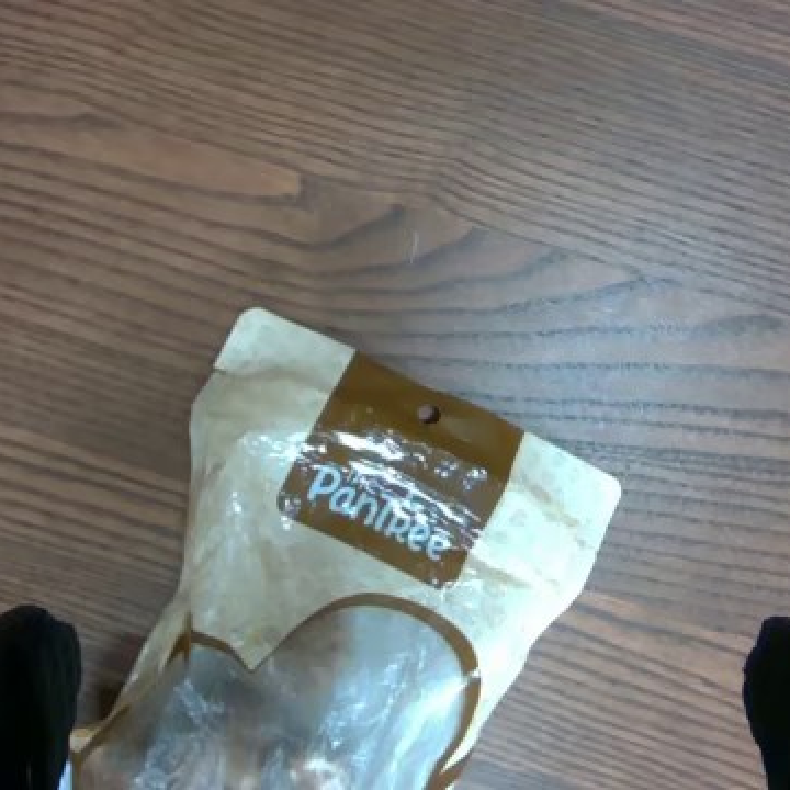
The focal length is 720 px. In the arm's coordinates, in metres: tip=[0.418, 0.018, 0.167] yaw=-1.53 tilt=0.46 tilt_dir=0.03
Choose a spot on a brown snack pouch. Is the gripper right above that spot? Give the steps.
Brown snack pouch: pixel (398, 523)
Going straight down, the gripper lands at: (399, 496)
Error right in the image ≈ 0.000 m
Error up in the image ≈ -0.009 m
Image right, in the arm's axes = (cos(yaw), sin(yaw)) = (cos(-1.53), sin(-1.53)) = (0.041, -0.999)
Image up, in the arm's axes = (-sin(yaw), cos(yaw)) = (0.999, 0.041)
Move = error right × image right + error up × image up = 0.000 × (0.041, -0.999) + (-0.009) × (0.999, 0.041) = (-0.009, 0.000) m
New position = tip + move = (0.418, 0.018) + (-0.009, 0.000) = (0.409, 0.018) m
Distance to move = √((-0.009)² + 0.000²) = 0.009 m
Lined up (within 0.02 m)? 0.009 < 0.02, so yes
